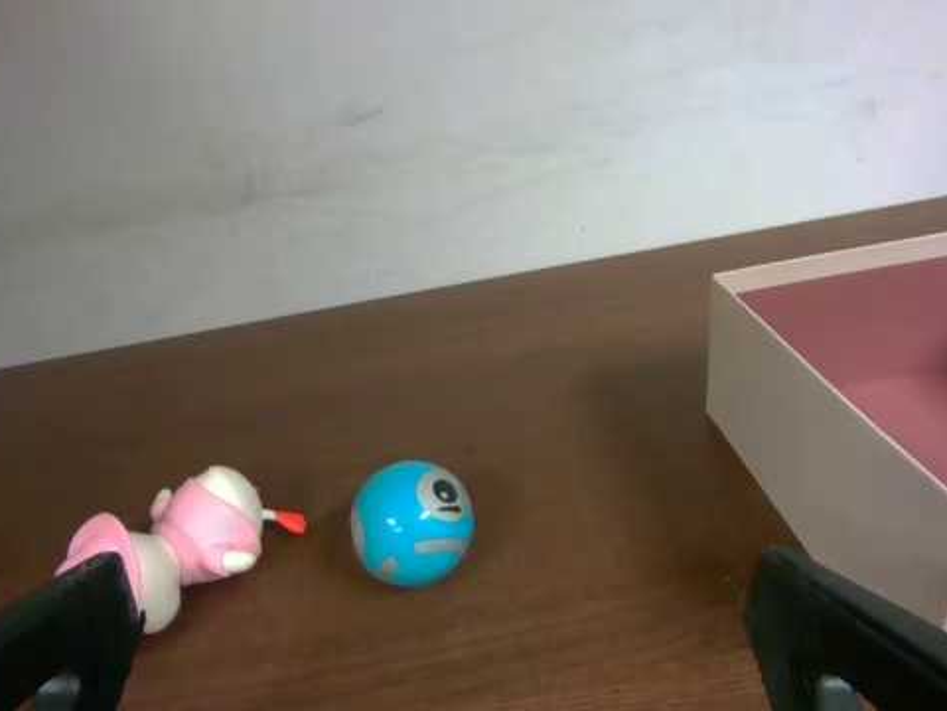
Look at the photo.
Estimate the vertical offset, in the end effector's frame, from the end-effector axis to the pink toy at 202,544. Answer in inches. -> down 6.0
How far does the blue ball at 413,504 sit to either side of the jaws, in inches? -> left 0.6
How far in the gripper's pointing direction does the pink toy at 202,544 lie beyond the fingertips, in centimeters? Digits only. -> 17.6
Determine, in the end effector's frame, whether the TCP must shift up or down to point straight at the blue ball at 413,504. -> down
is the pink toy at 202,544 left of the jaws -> yes
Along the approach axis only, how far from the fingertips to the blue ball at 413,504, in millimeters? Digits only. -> 160
